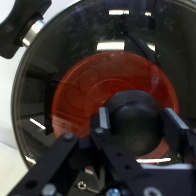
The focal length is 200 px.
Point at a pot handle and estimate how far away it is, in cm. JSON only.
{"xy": [8, 30], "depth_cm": 19.9}
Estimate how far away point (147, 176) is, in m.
0.081
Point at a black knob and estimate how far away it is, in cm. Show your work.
Position in the image: (135, 122)
Opposite edges: (129, 90), (143, 155)
Span in pixels = √((143 - 129)² + (155 - 90)²) = 66 px
Actual span ≈ 5.4 cm
Distance = focal length · actual span / span in pixels = 200 · 5.4 / 66 = 16.4 cm
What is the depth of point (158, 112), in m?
0.159
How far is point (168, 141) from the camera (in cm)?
15.5
